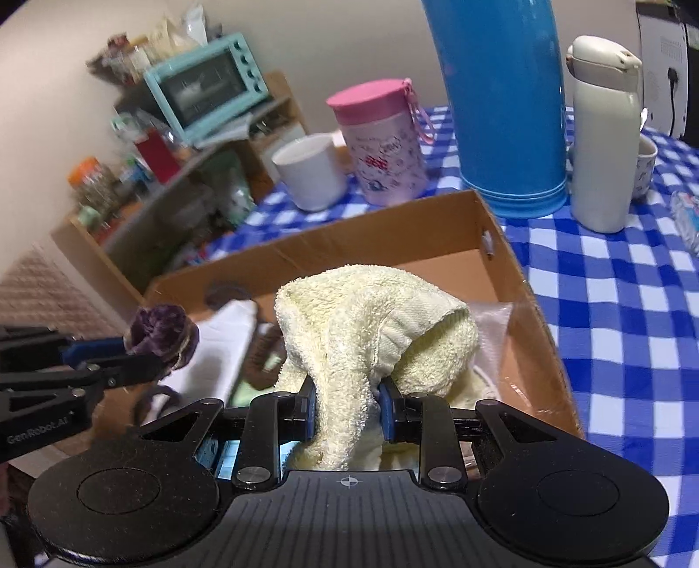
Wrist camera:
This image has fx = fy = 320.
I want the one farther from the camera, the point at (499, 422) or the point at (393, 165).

Comparing how far the point at (499, 422) and the point at (393, 165) are from the camera, the farther is the point at (393, 165).

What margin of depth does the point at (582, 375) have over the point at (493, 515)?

The front-to-back separation from the point at (493, 515) back to the point at (582, 375) is 5 inches.

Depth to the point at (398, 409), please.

Looking through the camera, the point at (398, 409) is about 4 inches away.

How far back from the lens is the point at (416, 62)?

Relative to the camera, the point at (416, 62) sits at a depth of 32 inches.

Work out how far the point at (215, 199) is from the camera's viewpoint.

From the lens, the point at (215, 199) is about 40 inches away.

